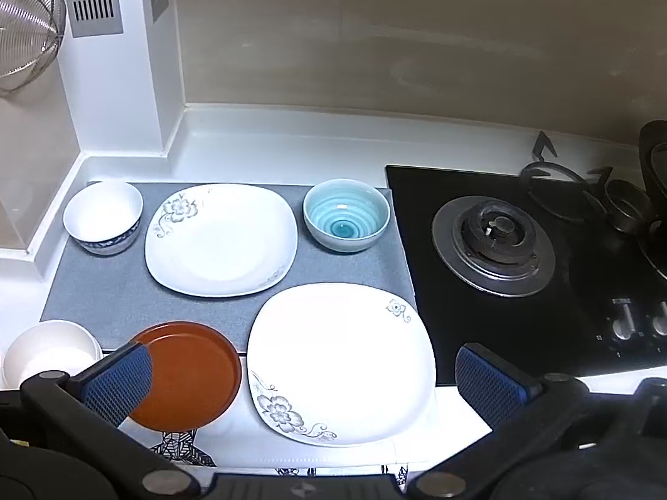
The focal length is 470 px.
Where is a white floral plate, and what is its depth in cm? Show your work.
Pixel: (341, 357)
Edges: (246, 364), (434, 364)
Size in pixels = 434 - 246 = 188 px
Real size: about 21.2 cm
Distance from the camera = focal length * real size / size in pixels = 470 * 21.2 / 188 = 53.0 cm
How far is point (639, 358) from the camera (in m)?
0.516
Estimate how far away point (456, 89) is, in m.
0.763
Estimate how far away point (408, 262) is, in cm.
63.0
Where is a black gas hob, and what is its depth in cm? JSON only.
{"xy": [602, 312], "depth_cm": 57.5}
